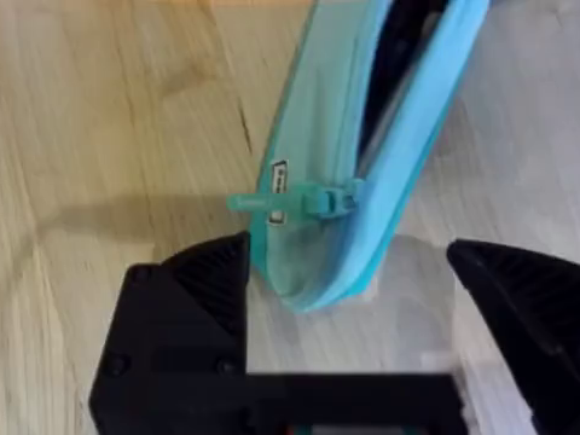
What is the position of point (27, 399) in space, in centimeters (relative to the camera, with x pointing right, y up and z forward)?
(-15.7, -10.8, 24.9)

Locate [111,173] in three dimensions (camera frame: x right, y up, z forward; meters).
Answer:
(-0.110, 0.027, 0.265)

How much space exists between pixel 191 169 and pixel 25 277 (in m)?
0.120

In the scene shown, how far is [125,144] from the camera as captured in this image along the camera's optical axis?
267 mm

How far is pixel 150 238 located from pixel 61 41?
138 millimetres

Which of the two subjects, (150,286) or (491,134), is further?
(491,134)

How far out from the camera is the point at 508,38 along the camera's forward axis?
29.6cm

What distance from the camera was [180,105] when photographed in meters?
0.272

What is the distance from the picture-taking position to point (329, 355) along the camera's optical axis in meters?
0.269

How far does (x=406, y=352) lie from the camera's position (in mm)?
274

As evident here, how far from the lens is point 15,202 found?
25.7 centimetres

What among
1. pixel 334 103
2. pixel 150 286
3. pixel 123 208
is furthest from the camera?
pixel 123 208

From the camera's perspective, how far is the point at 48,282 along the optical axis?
25.6cm

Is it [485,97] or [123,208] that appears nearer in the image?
[123,208]

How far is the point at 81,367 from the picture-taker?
9.99 inches

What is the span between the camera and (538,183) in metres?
0.290

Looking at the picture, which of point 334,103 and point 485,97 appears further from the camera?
point 485,97

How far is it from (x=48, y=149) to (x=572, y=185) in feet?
1.073

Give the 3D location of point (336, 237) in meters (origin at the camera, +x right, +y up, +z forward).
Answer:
(0.021, -0.009, 0.207)

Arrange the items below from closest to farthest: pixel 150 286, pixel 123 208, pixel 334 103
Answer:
pixel 150 286 < pixel 334 103 < pixel 123 208

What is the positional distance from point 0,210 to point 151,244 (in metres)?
0.095

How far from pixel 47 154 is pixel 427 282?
9.74 inches

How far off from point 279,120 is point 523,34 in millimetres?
173
